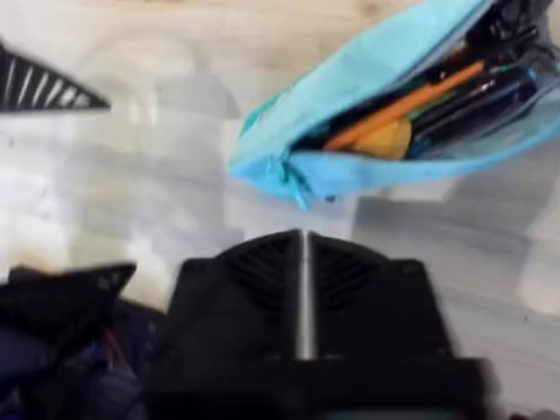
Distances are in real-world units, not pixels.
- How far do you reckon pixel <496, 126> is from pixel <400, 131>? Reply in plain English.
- About 5.7 centimetres.
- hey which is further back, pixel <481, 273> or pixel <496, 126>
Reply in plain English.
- Pixel <481, 273> is more distant.
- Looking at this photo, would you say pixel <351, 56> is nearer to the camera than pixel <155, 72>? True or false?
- True.
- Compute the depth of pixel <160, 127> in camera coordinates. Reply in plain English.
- 39.4 centimetres.
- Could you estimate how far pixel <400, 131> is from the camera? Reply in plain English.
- Around 27.4 centimetres.
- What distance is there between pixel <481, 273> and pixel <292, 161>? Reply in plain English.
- They're about 16.9 centimetres apart.
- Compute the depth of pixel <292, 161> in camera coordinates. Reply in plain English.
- About 26.2 centimetres from the camera.
